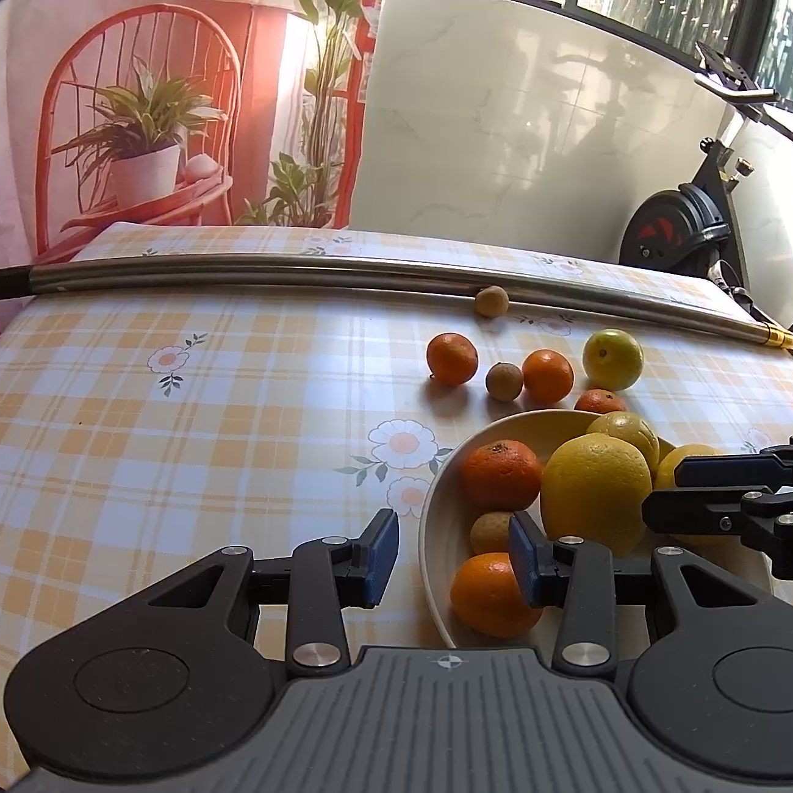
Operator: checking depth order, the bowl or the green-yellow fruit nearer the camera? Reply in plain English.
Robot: The bowl, it seems.
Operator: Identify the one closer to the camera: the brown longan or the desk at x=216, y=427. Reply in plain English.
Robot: The desk is closer to the camera.
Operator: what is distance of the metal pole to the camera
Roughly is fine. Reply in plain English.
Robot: It's 35 centimeters away.
